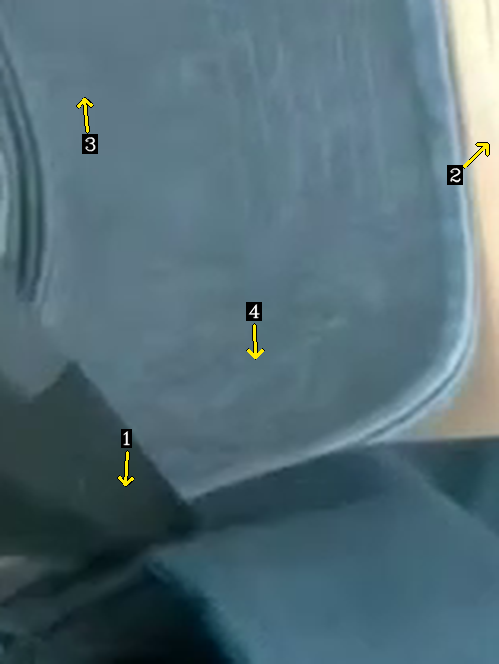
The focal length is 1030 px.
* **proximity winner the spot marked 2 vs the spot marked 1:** the spot marked 1
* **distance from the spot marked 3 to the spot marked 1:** 123 mm
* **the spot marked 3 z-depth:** 195 mm
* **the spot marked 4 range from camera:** 185 mm
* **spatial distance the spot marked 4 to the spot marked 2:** 59 mm
